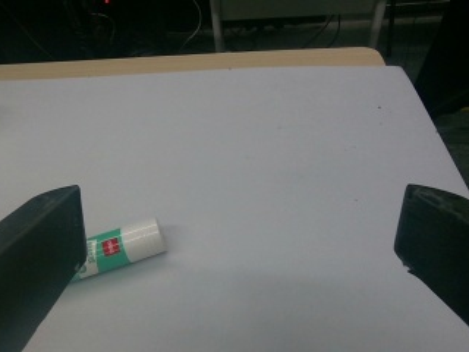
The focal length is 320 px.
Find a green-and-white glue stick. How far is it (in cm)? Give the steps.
Position in the image: (126, 245)
Endpoints: (108, 231), (120, 266)
Span in the image = sqrt((120 - 108)^2 + (266 - 231)^2) = 37 px
True span: about 2.4 cm
Depth = focal length * true span / span in the image = 320 * 2.4 / 37 = 20.8 cm
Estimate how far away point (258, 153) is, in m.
0.284
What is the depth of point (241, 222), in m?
0.235
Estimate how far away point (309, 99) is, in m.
0.333
